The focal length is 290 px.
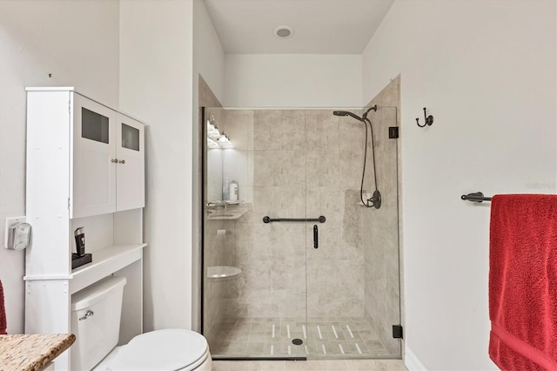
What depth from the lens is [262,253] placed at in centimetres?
252

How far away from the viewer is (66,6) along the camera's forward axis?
149 centimetres

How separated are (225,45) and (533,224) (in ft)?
9.15

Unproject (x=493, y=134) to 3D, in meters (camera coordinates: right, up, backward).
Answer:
(0.87, 0.21, -1.19)

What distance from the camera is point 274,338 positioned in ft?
7.57

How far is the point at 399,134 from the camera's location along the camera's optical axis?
210 centimetres

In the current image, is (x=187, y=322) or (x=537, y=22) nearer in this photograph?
(x=537, y=22)

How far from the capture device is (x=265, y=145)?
2.38m

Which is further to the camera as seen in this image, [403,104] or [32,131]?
[403,104]

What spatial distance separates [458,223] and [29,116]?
2.00 m

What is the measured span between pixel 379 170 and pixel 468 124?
1.02m

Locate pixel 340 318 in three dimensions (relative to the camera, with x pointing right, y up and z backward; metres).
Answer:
(0.54, -1.15, -2.54)

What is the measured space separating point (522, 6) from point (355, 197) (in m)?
1.64

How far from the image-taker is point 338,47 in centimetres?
288

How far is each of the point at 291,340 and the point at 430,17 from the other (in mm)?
2349

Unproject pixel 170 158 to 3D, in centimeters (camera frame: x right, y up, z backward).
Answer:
(-72, 18, -195)

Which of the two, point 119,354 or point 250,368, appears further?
point 250,368

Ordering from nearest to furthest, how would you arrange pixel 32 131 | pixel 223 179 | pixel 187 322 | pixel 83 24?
pixel 32 131 → pixel 83 24 → pixel 187 322 → pixel 223 179

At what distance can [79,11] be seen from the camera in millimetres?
1581

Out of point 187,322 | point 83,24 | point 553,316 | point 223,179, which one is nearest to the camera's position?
point 553,316

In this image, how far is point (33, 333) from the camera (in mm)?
1235

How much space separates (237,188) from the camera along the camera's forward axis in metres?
2.36

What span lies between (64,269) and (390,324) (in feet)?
6.85
